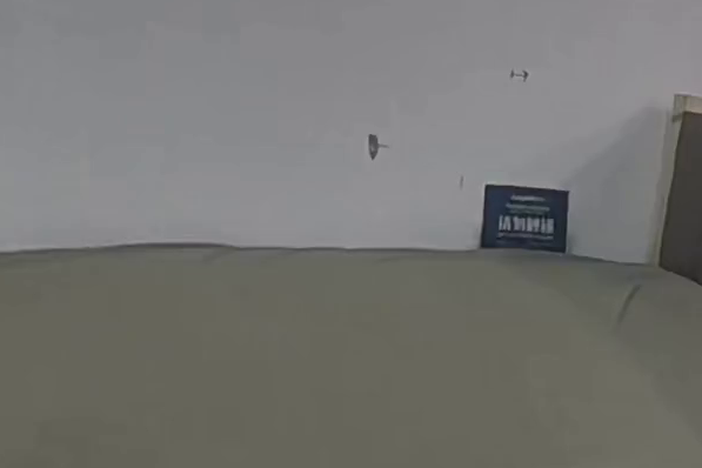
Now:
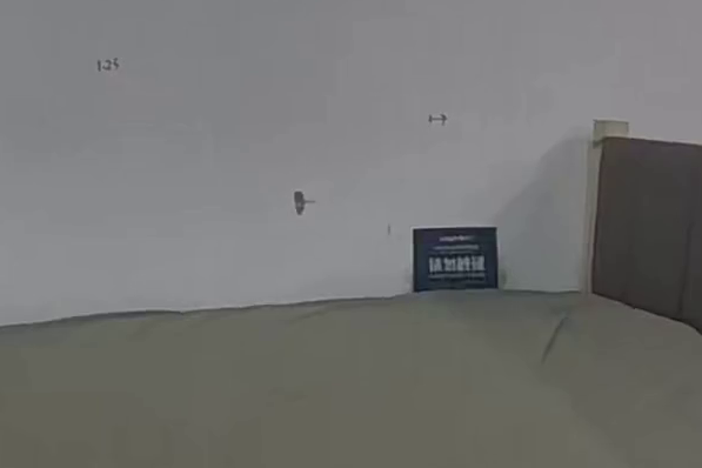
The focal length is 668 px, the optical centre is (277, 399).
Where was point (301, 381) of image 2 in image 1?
[373, 326]
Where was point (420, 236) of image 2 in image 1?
[491, 193]
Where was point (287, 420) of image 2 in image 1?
[361, 363]
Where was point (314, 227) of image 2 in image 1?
[384, 174]
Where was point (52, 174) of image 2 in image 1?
[119, 98]
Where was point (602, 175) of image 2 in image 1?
[680, 150]
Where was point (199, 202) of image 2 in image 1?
[269, 138]
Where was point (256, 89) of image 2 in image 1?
[337, 29]
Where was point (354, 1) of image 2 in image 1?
out of view
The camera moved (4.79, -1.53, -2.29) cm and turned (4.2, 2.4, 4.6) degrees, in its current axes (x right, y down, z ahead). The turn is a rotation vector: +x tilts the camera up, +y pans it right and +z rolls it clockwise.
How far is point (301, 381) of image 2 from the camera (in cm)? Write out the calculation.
In image 1: (373, 326)
Lens distortion: small
With the camera's turn undone = (373, 326) rotated by (-4.2, -2.4, -4.6) degrees = (340, 369)
Disparity in x = 340 - 301 = 39 px
Pixels from centre = 340 - 277 = 63 px
Depth = (focal length * move right - pixels from centre * move ahead) / disparity = (668 * 4.79 - 63 * (-2.29)) / 39 = (3199.72 - (-144.27)) / 39 = 3343.99 / 39 = 85.7 cm
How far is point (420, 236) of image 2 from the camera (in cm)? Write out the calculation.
In image 1: (491, 193)
Lens distortion: too large to triangulate
Estimated depth ~ 124.8 cm
